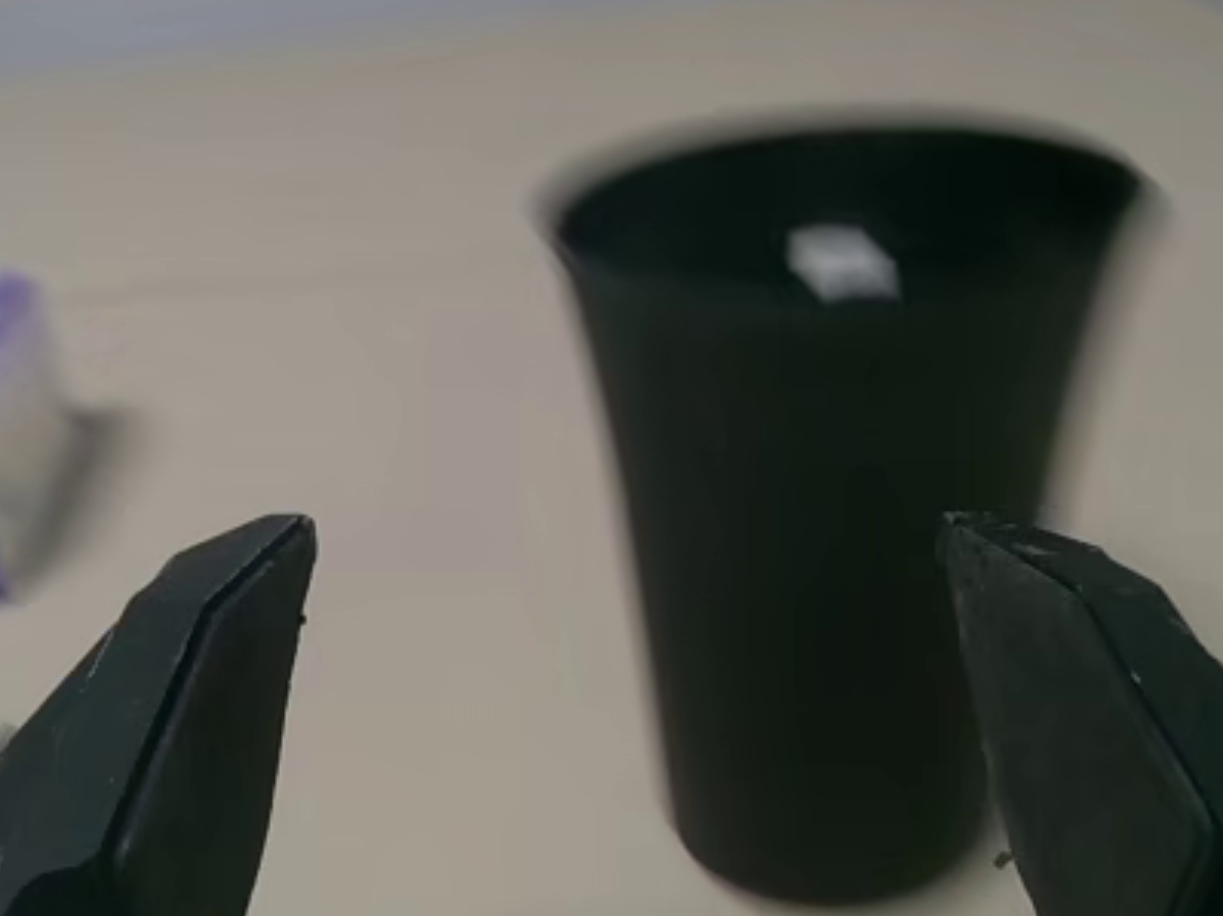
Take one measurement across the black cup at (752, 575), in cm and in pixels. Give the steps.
Physical size ≈ 13.0 cm
Endpoints: (683, 841), (870, 124)
Size in the image = √((870 - 683)² + (841 - 124)²) = 741 px
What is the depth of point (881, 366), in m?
0.140
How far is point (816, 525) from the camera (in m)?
0.158
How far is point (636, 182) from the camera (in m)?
0.198
